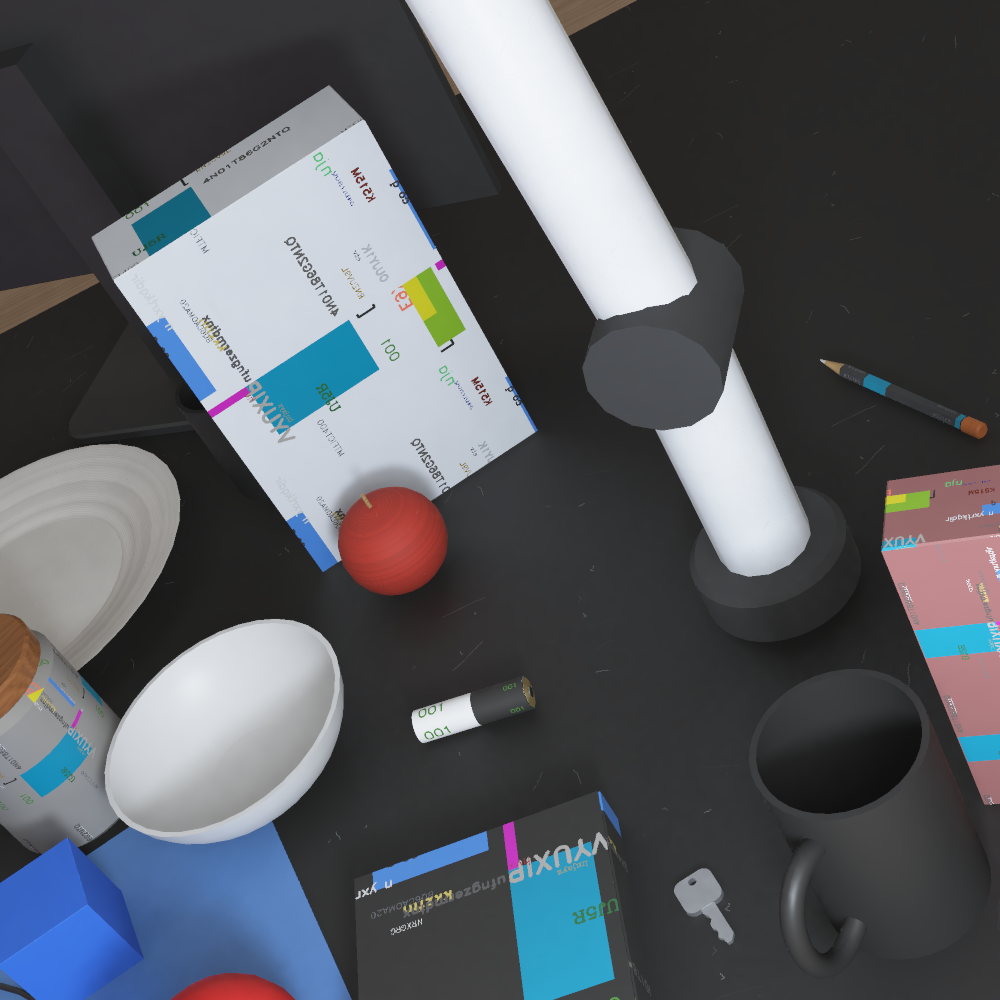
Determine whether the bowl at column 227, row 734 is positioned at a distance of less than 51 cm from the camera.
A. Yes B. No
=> B
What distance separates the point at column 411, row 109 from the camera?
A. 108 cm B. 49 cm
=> A
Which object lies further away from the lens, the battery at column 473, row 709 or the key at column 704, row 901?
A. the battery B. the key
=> A
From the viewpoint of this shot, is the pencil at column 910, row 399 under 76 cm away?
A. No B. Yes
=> A
